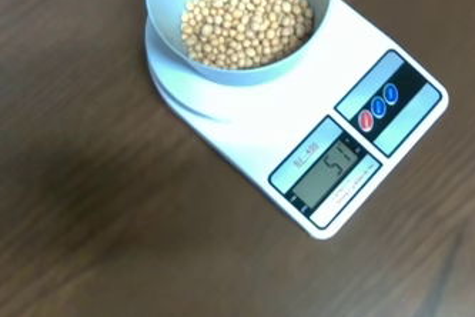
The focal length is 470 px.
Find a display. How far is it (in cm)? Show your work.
Position in the image: (337, 162)
Edge pixels: (302, 198), (349, 149)
Size in the image = √((349 − 302)² + (198 − 149)²) = 68 px
True size ≈ 5.1 cm
Depth = focal length × true size ÷ size in the image = 470 × 5.1 ÷ 68 = 35.2 cm
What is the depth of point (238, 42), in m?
0.322
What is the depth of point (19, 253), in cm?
34.3
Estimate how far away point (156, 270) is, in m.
0.340
